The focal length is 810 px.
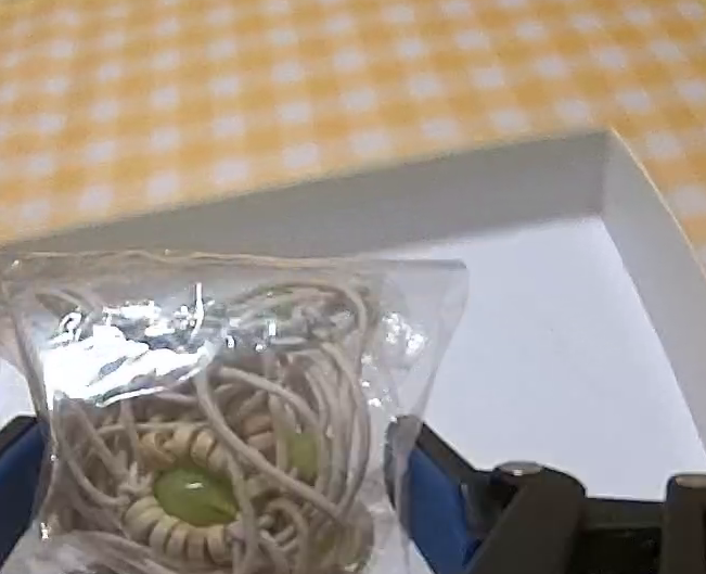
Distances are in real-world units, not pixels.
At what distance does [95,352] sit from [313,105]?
13.19 inches

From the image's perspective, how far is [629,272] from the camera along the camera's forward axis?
35.3 cm

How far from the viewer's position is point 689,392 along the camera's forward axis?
303 millimetres

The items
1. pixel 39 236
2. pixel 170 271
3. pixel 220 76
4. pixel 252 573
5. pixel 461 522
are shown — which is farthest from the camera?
pixel 220 76

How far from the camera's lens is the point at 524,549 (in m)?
0.086

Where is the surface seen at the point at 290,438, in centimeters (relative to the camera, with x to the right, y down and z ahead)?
(-1.0, 2.6, 13.7)

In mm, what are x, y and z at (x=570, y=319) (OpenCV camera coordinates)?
(95, 15, 343)

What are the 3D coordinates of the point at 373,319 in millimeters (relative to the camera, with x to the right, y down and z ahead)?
(4, 6, 151)

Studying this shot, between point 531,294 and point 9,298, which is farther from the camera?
point 531,294

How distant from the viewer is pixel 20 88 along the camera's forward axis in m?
0.506

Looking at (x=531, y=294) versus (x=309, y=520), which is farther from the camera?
(x=531, y=294)

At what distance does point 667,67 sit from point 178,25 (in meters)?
0.324

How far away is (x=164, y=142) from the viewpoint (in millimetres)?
453

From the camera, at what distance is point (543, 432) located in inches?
12.18

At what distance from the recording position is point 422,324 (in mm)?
153

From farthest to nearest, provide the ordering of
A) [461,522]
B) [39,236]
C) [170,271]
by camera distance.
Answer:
[39,236] → [170,271] → [461,522]

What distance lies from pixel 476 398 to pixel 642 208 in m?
0.108

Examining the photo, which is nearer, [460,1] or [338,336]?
[338,336]

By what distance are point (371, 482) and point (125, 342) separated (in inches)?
2.02

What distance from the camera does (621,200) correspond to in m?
0.351

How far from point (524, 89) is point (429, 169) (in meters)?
0.125

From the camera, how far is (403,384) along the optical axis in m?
0.145

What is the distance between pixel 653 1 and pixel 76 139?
0.383 metres
